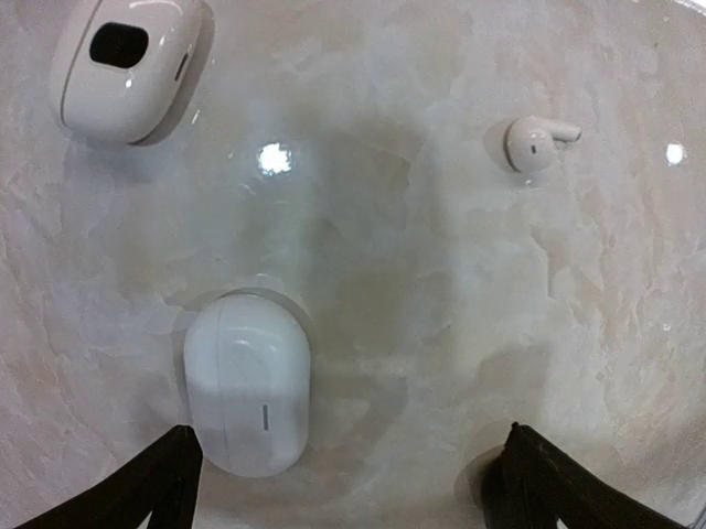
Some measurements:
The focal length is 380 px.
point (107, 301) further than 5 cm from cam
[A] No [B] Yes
[B] Yes
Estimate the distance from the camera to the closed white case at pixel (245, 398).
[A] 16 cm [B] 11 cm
[B] 11 cm
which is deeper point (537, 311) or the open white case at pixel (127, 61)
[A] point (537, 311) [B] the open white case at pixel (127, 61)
[A] point (537, 311)
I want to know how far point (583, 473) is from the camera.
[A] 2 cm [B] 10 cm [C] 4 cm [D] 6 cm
[D] 6 cm
